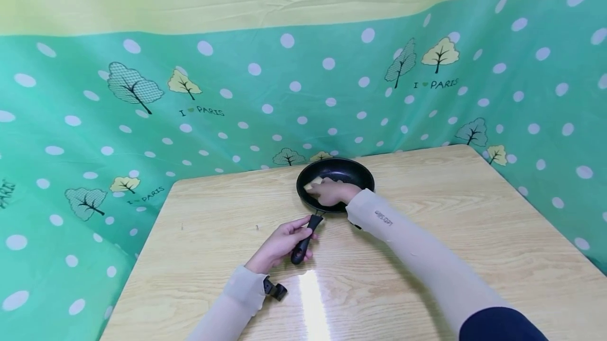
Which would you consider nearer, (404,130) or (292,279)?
(292,279)

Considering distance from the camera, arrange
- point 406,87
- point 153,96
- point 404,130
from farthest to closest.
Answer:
point 404,130
point 406,87
point 153,96

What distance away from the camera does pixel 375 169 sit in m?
0.688

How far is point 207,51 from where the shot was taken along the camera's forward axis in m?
0.424

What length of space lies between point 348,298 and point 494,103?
67.0 cm

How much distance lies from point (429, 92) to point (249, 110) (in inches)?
18.40

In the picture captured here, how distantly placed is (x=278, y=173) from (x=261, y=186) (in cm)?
7.5

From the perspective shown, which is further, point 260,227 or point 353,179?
point 353,179

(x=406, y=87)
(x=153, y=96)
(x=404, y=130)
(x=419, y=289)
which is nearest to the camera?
(x=419, y=289)

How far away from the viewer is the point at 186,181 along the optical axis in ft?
2.451

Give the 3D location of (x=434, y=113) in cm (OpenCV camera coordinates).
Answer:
(36.0, -18.0, 62.4)

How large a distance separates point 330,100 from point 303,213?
33.2cm

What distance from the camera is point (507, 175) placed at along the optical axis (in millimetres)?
605

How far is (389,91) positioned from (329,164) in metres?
0.271

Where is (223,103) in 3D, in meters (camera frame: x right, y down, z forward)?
(-0.201, -0.179, 0.529)

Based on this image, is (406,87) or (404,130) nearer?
(406,87)

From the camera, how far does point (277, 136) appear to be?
2.017 ft

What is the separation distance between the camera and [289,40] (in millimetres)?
428

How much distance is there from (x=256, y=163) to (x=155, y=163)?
303 millimetres

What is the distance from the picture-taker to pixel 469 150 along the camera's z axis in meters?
0.710

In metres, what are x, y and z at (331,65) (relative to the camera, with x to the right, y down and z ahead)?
(0.052, -0.249, 0.469)

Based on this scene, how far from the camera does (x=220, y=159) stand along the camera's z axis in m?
0.698

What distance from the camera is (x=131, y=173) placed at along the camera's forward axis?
659 millimetres
